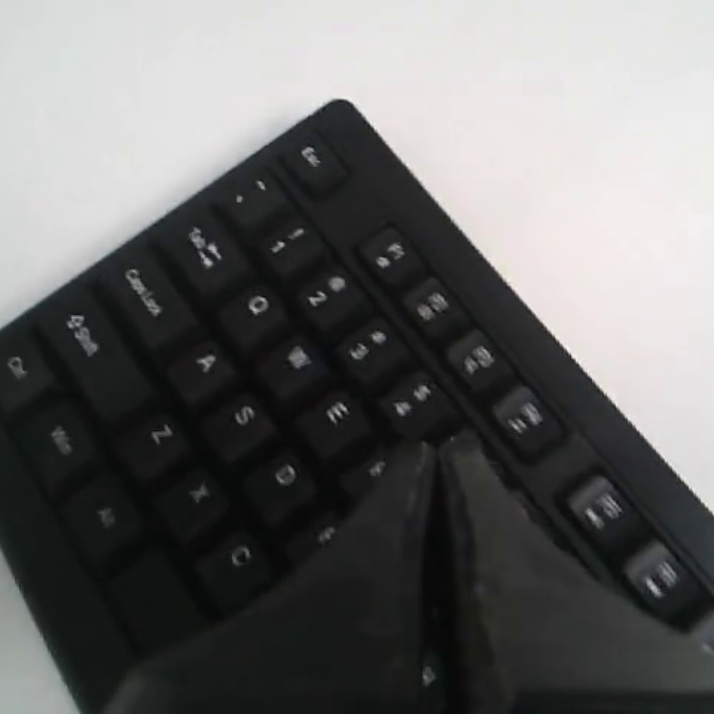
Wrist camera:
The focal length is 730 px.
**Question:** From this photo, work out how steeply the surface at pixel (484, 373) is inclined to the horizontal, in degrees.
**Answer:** 3°

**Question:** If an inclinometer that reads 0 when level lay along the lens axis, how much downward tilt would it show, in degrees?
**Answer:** 73°

